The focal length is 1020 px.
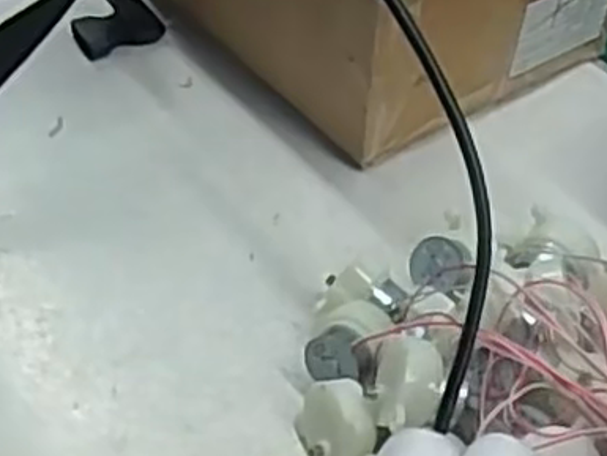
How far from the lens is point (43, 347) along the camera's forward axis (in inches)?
16.23

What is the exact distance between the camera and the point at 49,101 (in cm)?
51.4

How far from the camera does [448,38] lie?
460mm

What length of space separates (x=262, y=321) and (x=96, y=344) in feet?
0.216

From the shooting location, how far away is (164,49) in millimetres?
547

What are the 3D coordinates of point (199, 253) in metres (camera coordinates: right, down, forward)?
(-0.045, 0.011, 0.454)

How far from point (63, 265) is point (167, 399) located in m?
0.084

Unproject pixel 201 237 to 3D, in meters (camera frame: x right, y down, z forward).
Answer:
(-0.045, 0.004, 0.461)

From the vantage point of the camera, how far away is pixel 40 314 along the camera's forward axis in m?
0.423

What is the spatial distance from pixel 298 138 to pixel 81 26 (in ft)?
0.466

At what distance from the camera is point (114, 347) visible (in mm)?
416

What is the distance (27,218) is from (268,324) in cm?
12.1

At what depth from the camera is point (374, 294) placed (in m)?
0.409

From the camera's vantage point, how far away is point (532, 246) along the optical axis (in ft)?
1.410

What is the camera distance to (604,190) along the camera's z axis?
1.605 ft

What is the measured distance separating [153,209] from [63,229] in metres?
0.040

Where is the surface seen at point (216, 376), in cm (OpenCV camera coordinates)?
(-3.3, 5.8, 40.8)
